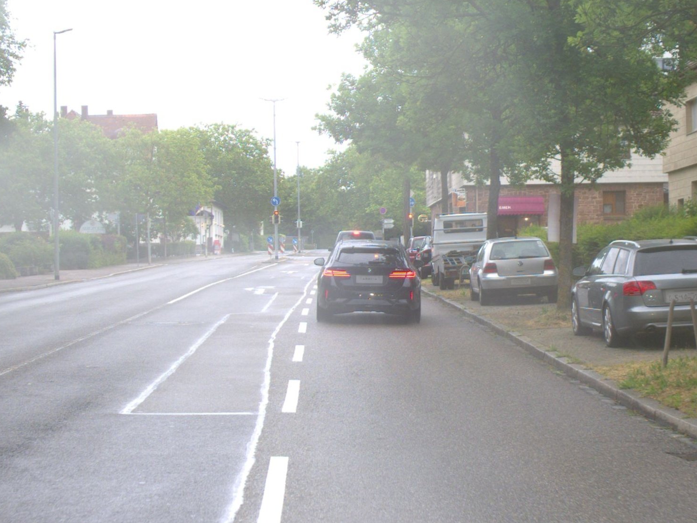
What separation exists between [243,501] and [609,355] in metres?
11.7

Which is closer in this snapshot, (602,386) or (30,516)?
(30,516)

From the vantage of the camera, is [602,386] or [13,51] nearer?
[602,386]

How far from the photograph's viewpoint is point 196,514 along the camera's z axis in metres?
8.89

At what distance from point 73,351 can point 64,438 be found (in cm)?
914

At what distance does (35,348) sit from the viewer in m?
22.3

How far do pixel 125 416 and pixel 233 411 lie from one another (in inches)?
48.7

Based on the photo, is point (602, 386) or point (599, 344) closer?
point (602, 386)

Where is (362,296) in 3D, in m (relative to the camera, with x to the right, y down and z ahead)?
(0.25, 0.61, 28.38)

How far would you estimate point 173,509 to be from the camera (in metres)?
9.19

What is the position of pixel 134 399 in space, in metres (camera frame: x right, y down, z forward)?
(-2.02, 1.30, 15.30)

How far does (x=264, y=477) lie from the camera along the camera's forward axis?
10358 mm

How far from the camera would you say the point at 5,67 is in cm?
5464

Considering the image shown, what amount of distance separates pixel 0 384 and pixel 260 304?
39.9 feet

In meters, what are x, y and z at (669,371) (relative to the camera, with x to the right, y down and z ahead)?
(3.31, 1.12, 16.69)

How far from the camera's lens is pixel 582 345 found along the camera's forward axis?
22128 millimetres

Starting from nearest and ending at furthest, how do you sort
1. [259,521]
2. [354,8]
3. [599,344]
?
[259,521] < [599,344] < [354,8]

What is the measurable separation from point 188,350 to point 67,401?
6.53 m

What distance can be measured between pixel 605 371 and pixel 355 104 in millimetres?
35899

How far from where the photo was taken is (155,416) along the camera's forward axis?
1422 cm

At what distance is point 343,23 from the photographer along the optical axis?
94.1ft

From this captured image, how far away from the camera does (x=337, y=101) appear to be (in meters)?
53.8

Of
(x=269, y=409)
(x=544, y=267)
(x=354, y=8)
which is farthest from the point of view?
(x=544, y=267)
